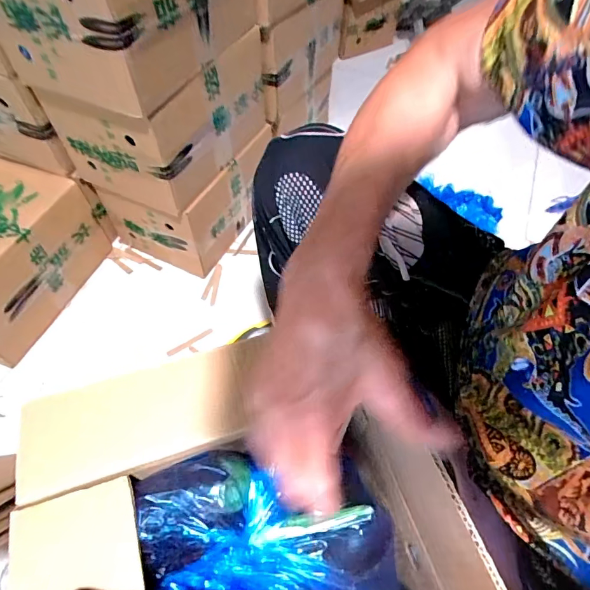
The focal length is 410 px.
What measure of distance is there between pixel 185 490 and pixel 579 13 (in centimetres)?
39.9

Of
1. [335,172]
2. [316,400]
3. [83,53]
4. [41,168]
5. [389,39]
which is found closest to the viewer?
[316,400]

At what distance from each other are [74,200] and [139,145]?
224 mm

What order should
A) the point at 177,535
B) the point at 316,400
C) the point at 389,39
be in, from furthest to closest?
the point at 389,39
the point at 177,535
the point at 316,400

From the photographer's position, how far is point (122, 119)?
1.756 ft

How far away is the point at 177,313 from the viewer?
2.552 feet

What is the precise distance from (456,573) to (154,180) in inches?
23.23

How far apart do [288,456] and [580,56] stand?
0.928 ft

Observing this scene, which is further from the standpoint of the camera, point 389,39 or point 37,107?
point 389,39

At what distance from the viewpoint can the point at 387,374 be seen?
0.234m

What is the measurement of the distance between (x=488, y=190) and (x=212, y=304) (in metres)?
0.676

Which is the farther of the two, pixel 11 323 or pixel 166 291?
pixel 166 291

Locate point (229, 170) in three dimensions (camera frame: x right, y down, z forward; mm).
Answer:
(-119, -225, 741)

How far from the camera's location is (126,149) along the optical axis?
1.927 ft

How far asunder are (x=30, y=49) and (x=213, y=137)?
0.255 metres

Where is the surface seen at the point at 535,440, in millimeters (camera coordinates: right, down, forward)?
(178, 108, 303)

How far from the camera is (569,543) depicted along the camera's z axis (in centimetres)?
28.5

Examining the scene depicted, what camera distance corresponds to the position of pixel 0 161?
730mm

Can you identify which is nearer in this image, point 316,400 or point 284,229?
point 316,400

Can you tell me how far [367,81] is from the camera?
4.680 ft

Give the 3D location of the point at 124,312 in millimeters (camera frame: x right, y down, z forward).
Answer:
(-323, 33, 774)

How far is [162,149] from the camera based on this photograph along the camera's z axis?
56.9 cm

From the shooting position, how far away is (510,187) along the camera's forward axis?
933 mm
